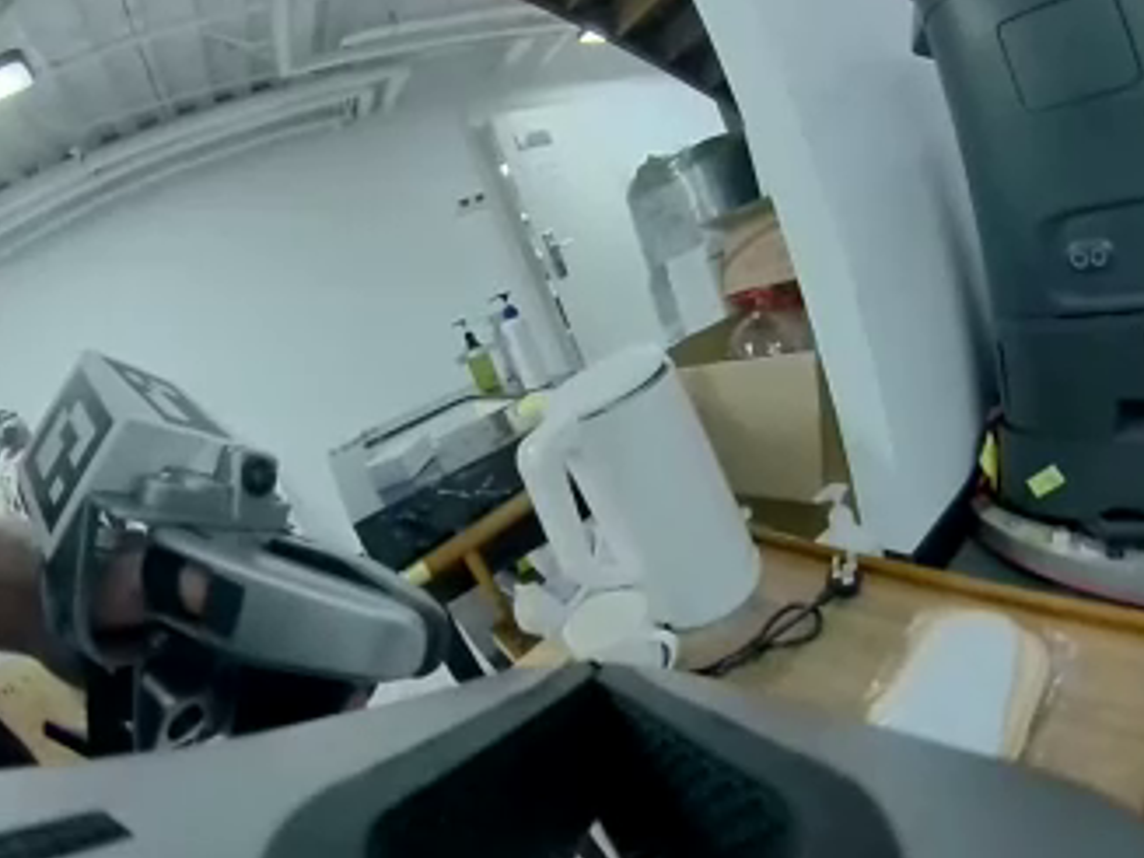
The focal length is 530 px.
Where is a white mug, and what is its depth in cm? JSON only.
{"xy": [606, 632], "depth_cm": 43.8}
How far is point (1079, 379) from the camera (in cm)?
58.4
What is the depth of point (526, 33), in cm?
273.2
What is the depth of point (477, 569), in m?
0.638
